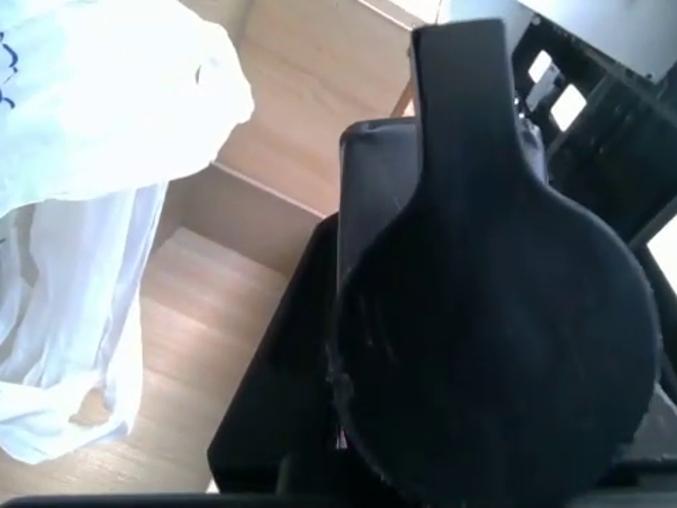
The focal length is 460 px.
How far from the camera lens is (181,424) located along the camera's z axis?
56.8 cm

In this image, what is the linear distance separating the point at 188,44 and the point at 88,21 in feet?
0.199

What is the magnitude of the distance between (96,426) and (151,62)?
0.958ft

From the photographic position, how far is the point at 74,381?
16.12 inches

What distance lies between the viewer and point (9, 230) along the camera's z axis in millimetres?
397

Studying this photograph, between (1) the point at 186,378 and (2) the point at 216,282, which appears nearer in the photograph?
(1) the point at 186,378

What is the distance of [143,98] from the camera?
26.5 cm

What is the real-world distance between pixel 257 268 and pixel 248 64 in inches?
13.06

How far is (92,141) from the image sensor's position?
0.834 ft

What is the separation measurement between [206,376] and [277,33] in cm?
48.7

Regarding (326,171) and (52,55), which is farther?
(326,171)

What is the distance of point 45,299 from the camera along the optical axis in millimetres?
427

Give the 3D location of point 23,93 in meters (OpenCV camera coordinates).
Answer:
(-0.156, -0.080, 0.242)

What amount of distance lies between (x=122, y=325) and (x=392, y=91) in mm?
474

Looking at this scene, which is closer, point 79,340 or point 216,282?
point 79,340

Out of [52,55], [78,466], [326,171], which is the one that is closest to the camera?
[52,55]

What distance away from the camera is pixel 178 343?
650 millimetres

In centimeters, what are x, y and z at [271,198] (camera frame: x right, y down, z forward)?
(-10.6, -9.1, 76.3)

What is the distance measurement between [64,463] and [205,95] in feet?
1.367

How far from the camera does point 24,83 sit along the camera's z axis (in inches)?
9.52

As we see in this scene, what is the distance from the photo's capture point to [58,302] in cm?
42.6

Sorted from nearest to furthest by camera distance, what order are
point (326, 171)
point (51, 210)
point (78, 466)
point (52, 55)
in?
point (52, 55)
point (51, 210)
point (78, 466)
point (326, 171)

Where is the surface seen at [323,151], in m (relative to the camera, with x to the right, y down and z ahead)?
(-0.021, -0.161, 0.729)
